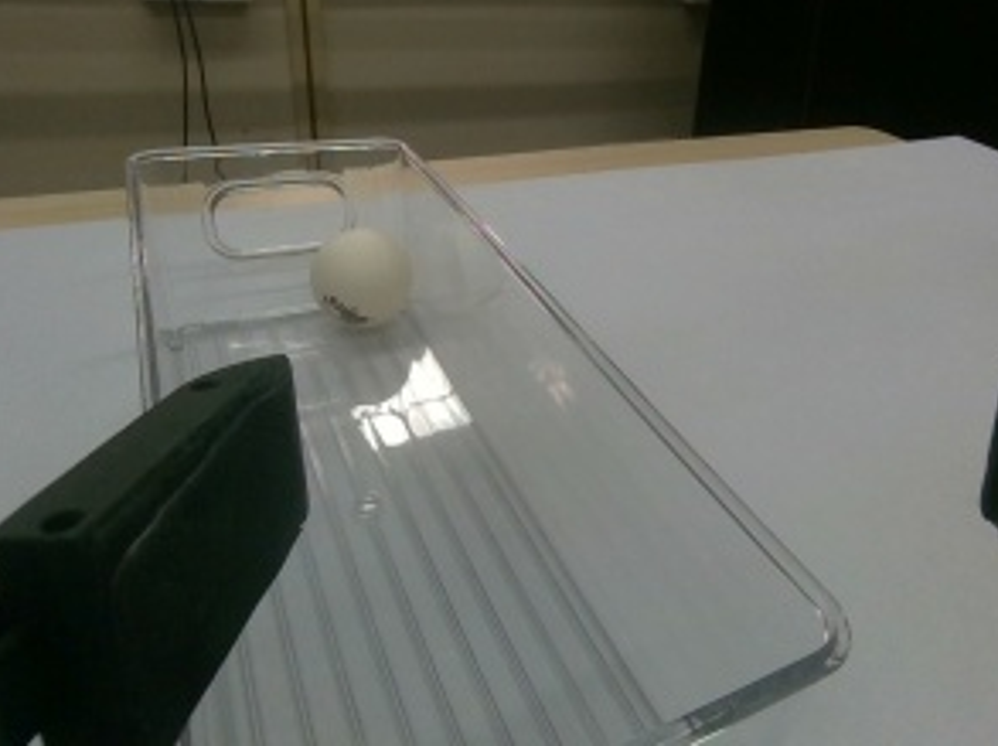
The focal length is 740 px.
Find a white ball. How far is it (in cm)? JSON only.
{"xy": [359, 277], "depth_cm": 30.4}
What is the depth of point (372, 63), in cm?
150.0
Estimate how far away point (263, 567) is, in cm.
8.0
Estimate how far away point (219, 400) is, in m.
0.077
